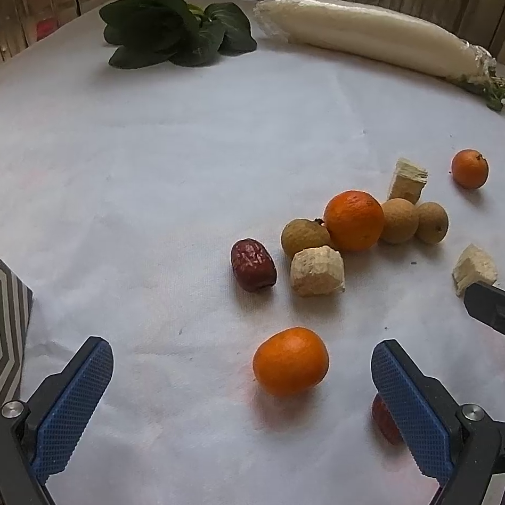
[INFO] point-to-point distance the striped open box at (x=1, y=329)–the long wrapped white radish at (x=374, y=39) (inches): 17
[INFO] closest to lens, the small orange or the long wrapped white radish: small orange
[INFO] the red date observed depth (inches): 6
